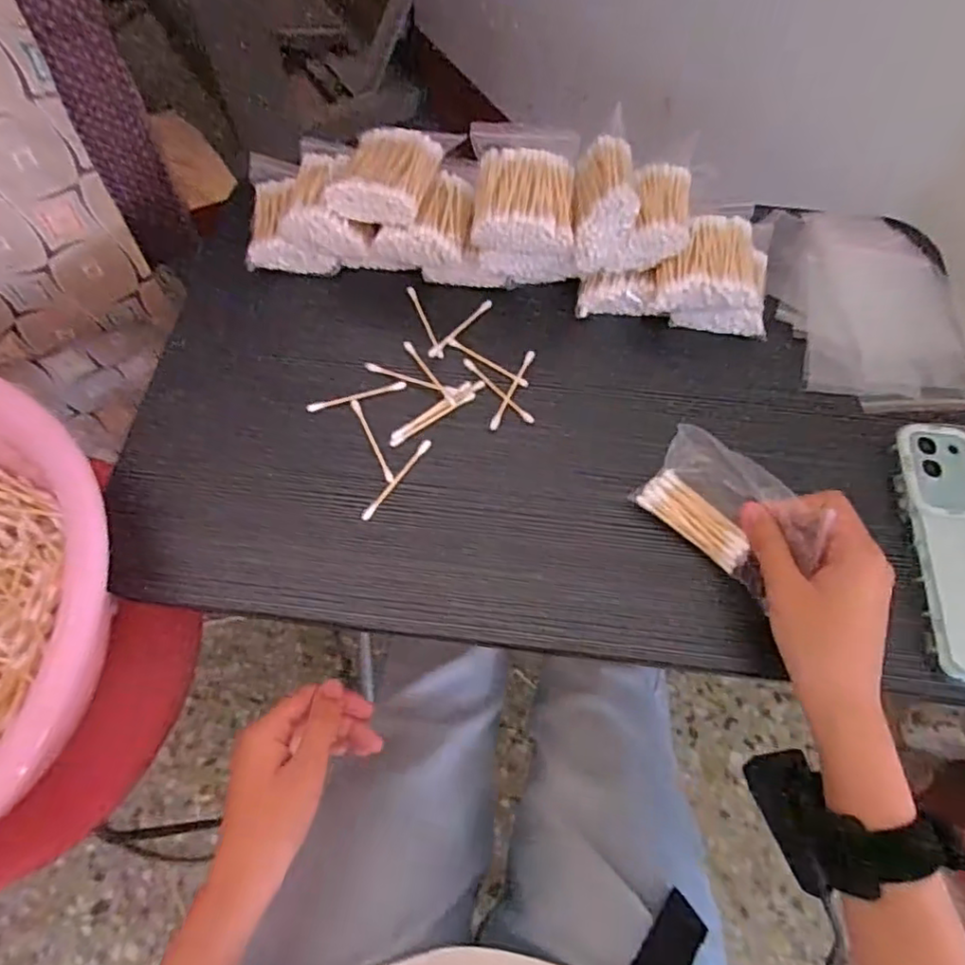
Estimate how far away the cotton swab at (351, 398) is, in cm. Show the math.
Endpoints: (306, 410), (406, 384)
True size ≈ 7.3 cm
Size in pixels = √((406 - 306)² + (410 - 384)²) = 103 px
Focal length ≈ 610 px
Distance = focal length · true size / size in pixels = 610 · 7.3 / 103 = 43.2 cm
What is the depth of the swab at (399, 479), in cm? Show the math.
Endpoints: (429, 440), (362, 520)
True size ≈ 7.0 cm
Size in pixels = √((429 - 362)² + (520 - 440)²) = 104 px
Distance = focal length · true size / size in pixels = 610 · 7.0 / 104 = 41.1 cm
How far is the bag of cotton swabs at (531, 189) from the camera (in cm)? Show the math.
Endpoints: (524, 126), (525, 253)
True size ≈ 9.0 cm
Size in pixels = √((525 - 524)² + (253 - 126)²) = 127 px
Distance = focal length · true size / size in pixels = 610 · 9.0 / 127 = 43.2 cm
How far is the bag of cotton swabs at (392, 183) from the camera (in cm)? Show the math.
Endpoints: (412, 129), (361, 223)
True size ≈ 7.7 cm
Size in pixels = √((412 - 361)² + (223 - 129)²) = 107 px
Distance = focal length · true size / size in pixels = 610 · 7.7 / 107 = 43.9 cm
